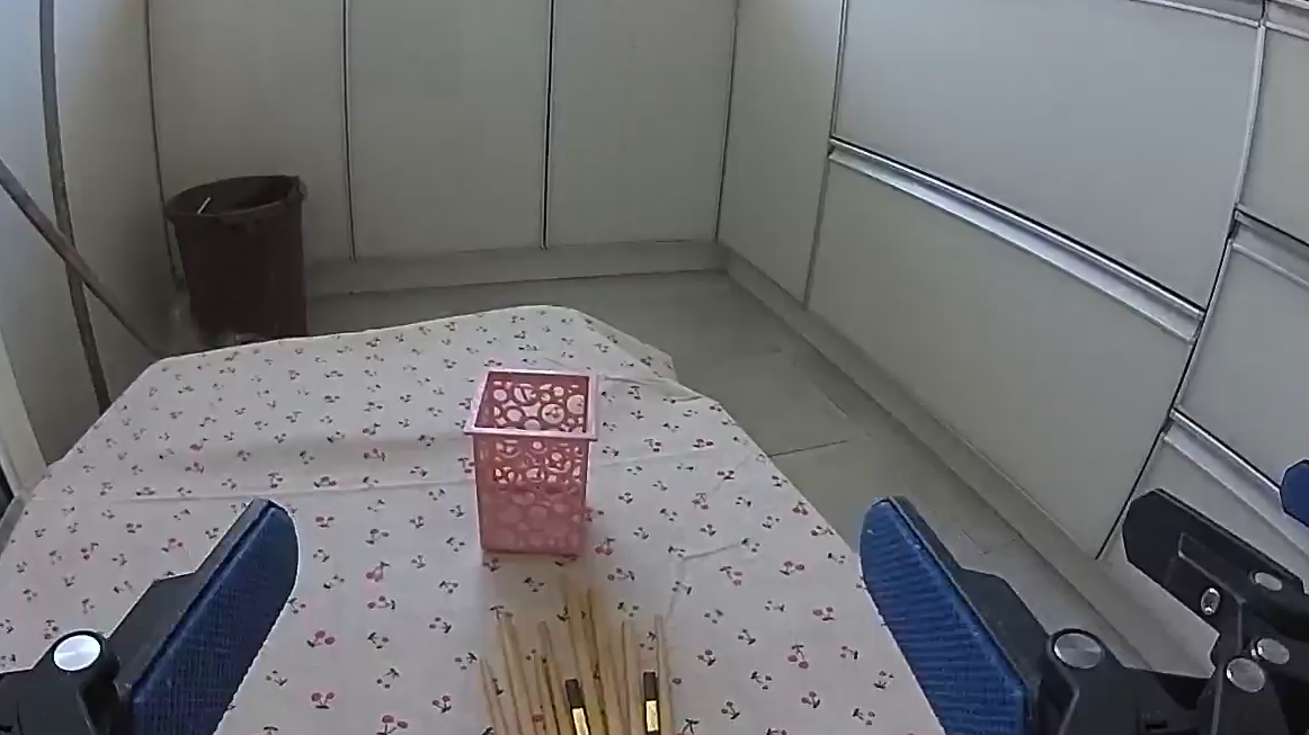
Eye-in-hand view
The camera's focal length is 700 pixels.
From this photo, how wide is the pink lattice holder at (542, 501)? approx. 6.9 cm
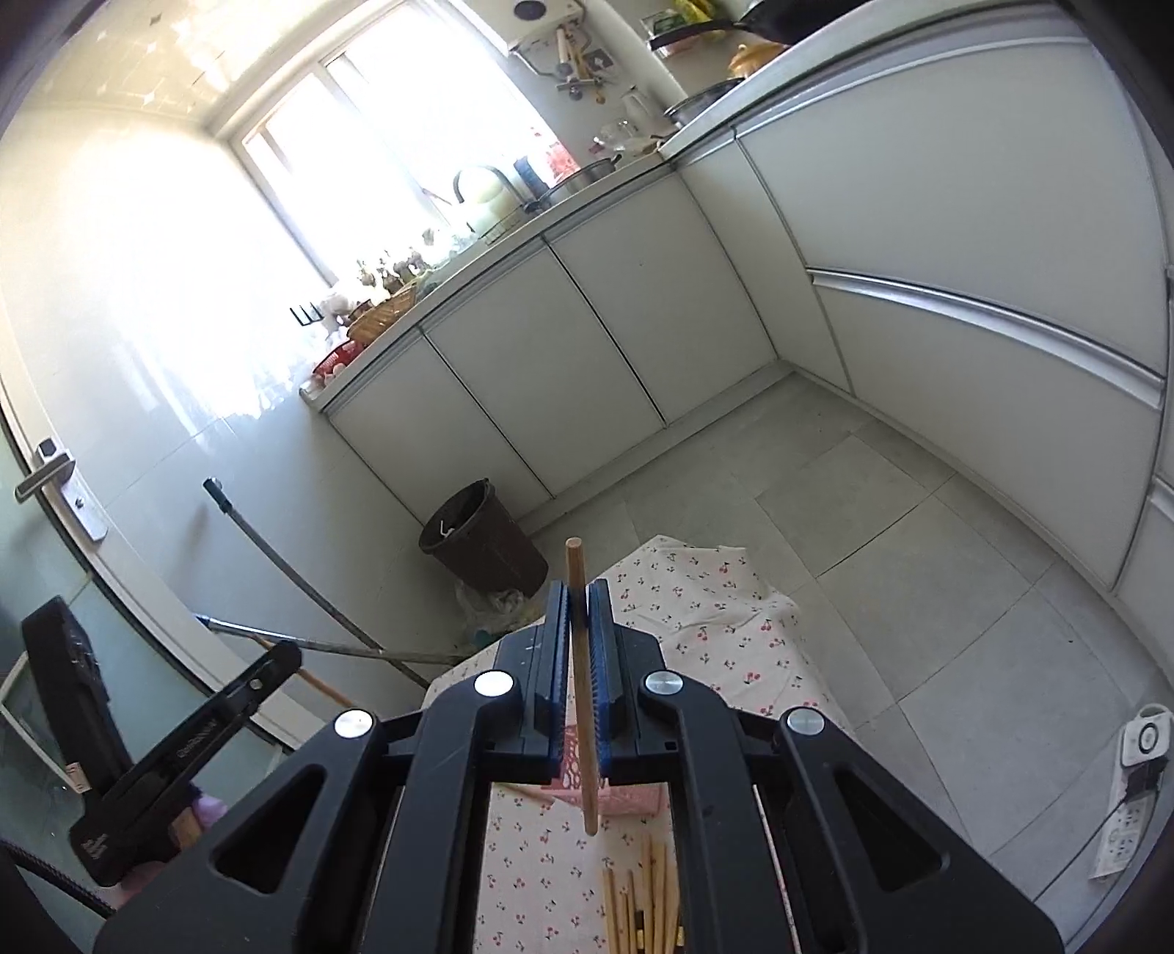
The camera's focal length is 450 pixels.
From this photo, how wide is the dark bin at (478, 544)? approx. 21.1 cm
